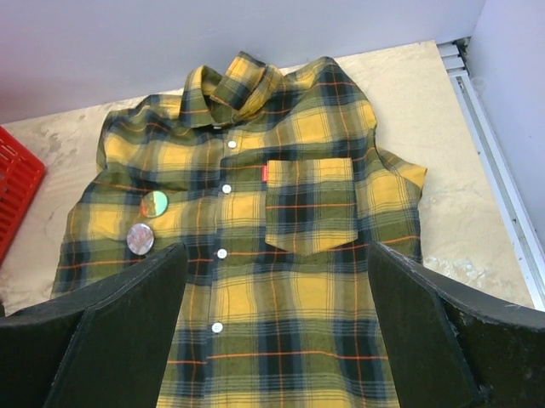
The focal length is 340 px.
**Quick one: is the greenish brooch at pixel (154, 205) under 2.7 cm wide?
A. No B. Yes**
A

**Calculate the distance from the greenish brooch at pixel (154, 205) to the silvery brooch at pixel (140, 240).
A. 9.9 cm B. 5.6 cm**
B

